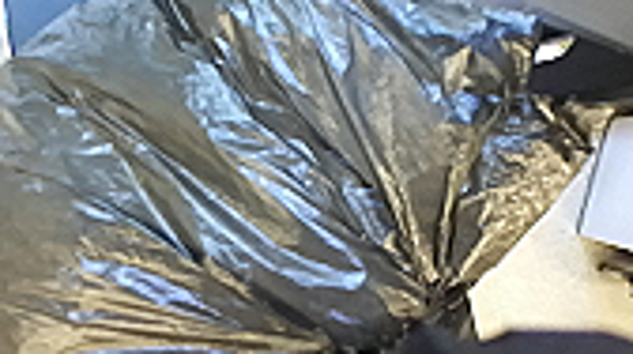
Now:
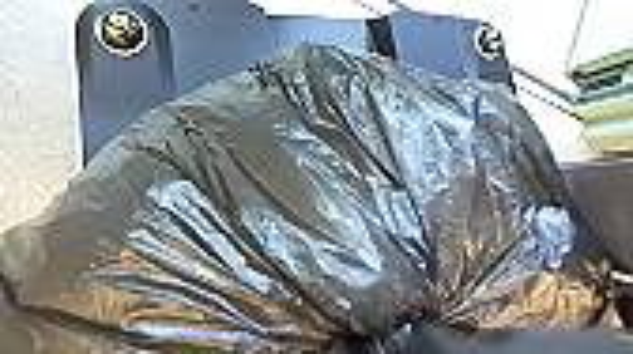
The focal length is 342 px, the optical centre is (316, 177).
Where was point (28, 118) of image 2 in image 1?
out of view
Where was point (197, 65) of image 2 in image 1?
out of view
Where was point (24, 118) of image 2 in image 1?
out of view
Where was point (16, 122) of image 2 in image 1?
out of view
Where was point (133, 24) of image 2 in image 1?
out of view
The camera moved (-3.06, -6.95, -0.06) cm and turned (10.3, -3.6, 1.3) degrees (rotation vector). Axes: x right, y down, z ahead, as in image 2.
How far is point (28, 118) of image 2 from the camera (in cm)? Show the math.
Same point in image 1: out of view, so can't triangulate
Estimated depth ≈ 59.8 cm
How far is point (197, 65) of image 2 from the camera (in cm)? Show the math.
Same point in image 1: out of view, so can't triangulate
Estimated depth ≈ 44.5 cm
